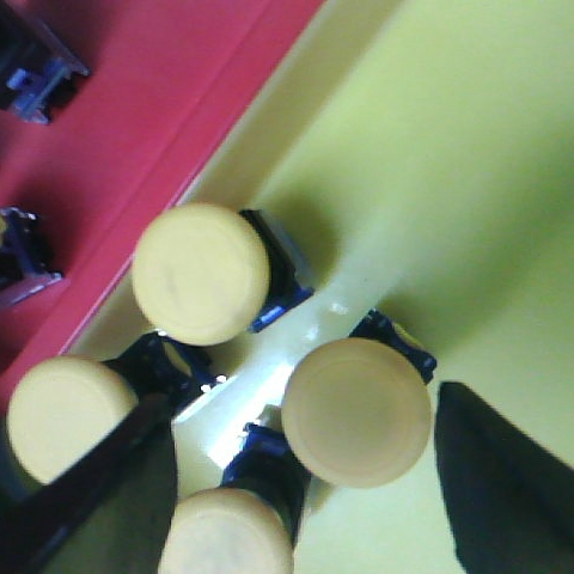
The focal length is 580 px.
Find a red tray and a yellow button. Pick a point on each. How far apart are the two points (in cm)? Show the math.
Red tray: at (179, 66), depth ≈ 23.2 cm
Yellow button: at (355, 411), depth ≈ 14.5 cm
Difference across the image ≈ 13.1 cm
Depth difference = 23.2 - 14.5 = 8.7 cm
Total distance = √(difference across the image² + depth difference²) = √(13.1² + 8.7²) = 15.7 cm
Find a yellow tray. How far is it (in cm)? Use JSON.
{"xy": [470, 164], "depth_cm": 21.2}
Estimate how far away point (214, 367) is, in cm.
23.1
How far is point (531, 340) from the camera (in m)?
0.21
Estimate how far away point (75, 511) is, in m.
0.07
